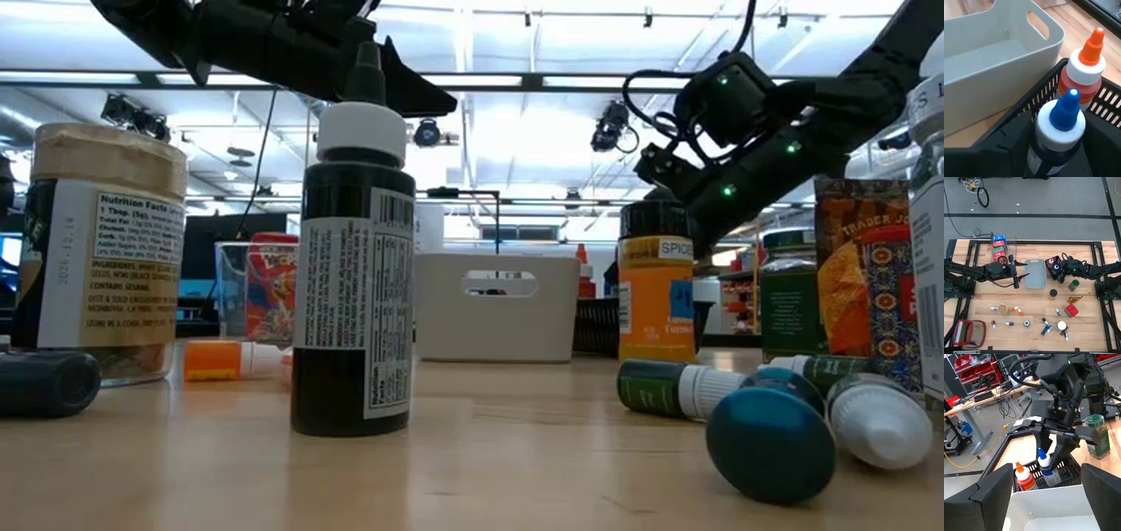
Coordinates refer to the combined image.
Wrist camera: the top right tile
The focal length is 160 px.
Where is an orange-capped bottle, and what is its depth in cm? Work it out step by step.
Position in the image: (1084, 73)
Opposite edges: (1070, 58), (1100, 74)
Apparent span = √((1100 - 1070)² + (74 - 58)²) = 34 px
Real span ≈ 2.4 cm
Distance from the camera = focal length · real span / apparent span = 160 · 2.4 / 34 = 11.3 cm
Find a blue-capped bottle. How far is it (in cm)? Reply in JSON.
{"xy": [1060, 120], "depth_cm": 7.5}
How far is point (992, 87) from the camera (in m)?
0.151
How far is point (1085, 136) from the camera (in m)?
0.094
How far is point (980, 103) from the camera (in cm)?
16.0
